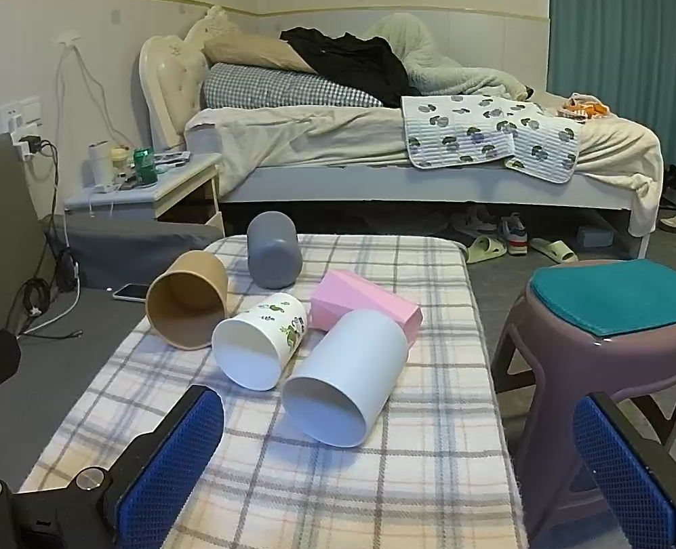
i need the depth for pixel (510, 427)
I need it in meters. approx. 0.87 meters
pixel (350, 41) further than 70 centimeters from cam yes
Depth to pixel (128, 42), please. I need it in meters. approx. 1.32 meters
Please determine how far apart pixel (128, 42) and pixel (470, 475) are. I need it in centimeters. approx. 176 centimeters
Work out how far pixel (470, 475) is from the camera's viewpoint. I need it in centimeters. approx. 27 centimeters
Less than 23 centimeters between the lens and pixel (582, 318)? no
